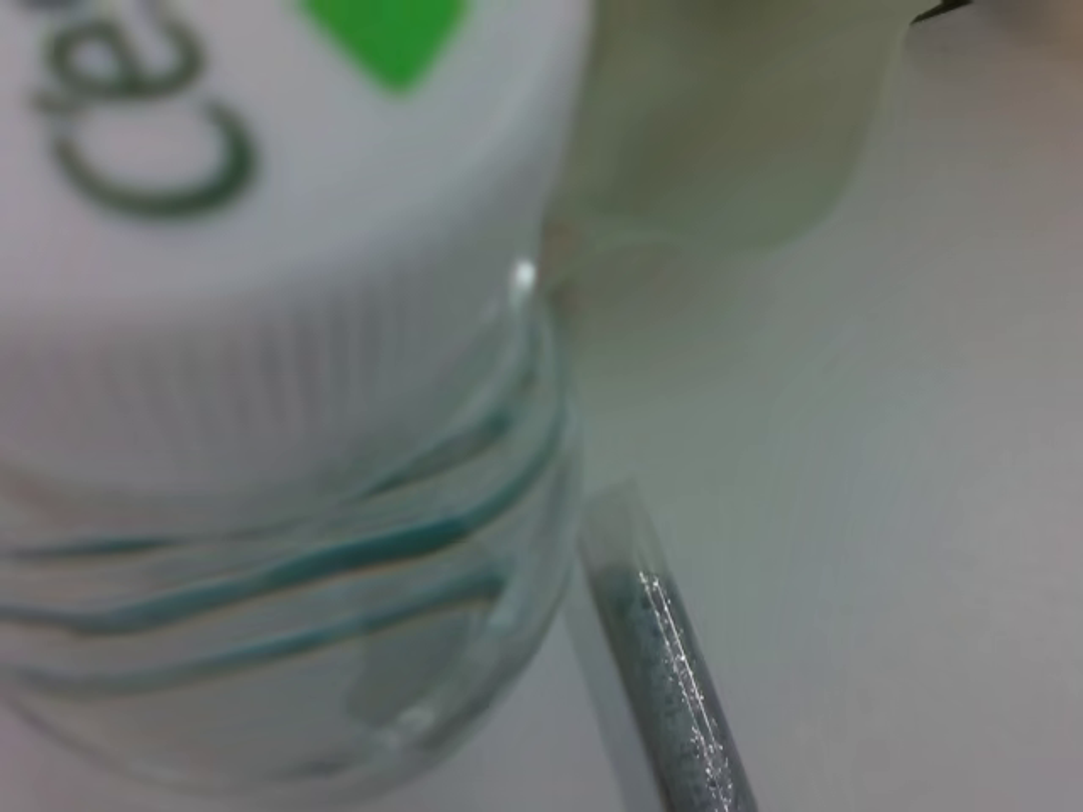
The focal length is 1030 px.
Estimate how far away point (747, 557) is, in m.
0.220
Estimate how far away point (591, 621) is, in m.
0.210
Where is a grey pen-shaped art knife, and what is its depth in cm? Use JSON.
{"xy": [670, 684], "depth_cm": 20.6}
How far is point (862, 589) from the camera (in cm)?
22.2
